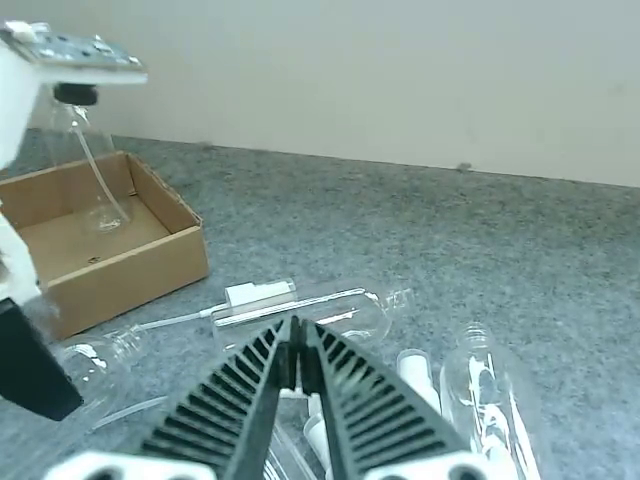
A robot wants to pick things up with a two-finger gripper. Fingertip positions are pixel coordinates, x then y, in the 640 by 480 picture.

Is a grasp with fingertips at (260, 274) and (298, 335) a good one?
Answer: Yes

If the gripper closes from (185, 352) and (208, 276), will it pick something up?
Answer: No

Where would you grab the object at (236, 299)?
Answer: [[207, 324], [317, 291]]

